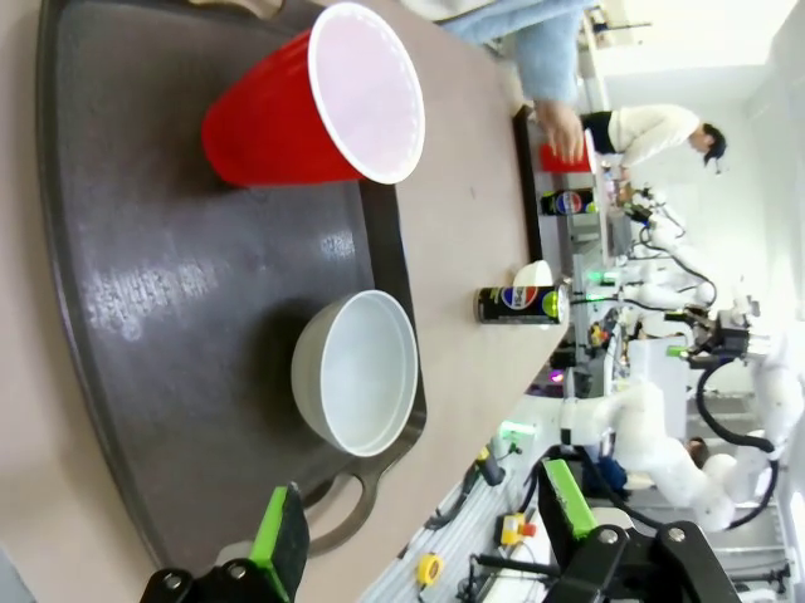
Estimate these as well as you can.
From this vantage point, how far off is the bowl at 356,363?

0.353 m.

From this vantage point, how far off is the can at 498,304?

0.587 m.

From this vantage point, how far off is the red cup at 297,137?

0.195 m.

